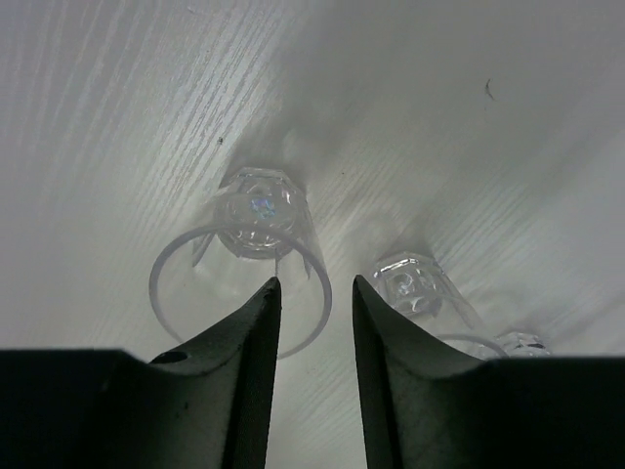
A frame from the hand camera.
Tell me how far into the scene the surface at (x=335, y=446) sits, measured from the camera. 0.305 meters.
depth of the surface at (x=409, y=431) 0.060 meters.
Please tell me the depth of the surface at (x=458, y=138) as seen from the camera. 0.180 meters.
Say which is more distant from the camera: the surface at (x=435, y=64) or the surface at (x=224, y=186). The surface at (x=224, y=186).
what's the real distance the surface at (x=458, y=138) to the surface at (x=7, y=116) 0.206 meters.
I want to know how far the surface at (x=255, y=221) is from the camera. 0.189 meters.
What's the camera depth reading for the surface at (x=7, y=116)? 0.170 meters.
